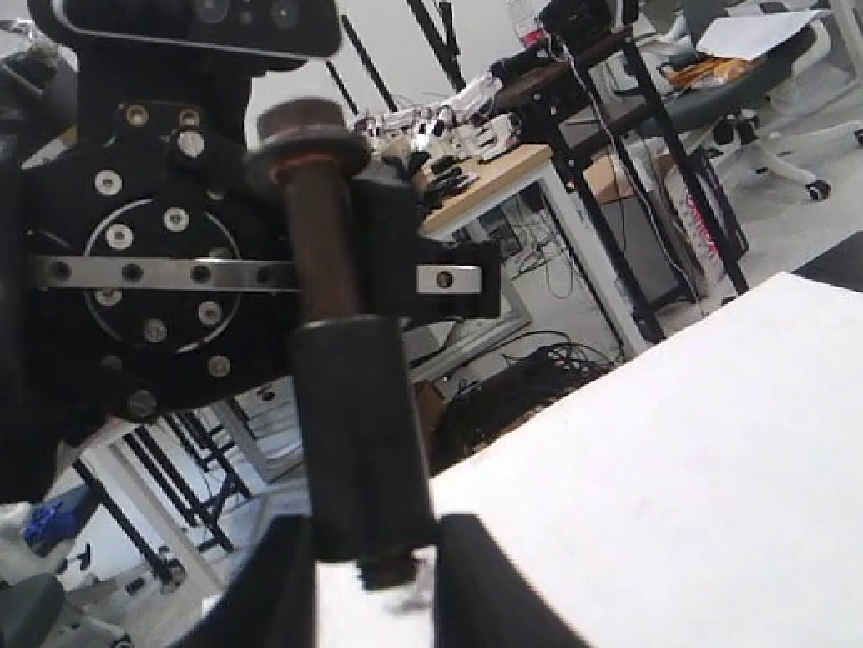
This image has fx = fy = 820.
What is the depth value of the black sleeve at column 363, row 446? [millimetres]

Roughly 114 millimetres from the viewpoint.

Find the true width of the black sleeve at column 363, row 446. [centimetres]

The black sleeve at column 363, row 446: about 1.6 centimetres.

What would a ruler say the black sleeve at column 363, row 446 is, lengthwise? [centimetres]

I'd say 3.4 centimetres.

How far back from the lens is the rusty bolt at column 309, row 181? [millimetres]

Looks like 129 millimetres.

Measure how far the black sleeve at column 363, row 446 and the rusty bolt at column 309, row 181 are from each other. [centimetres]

Approximately 4.4 centimetres.

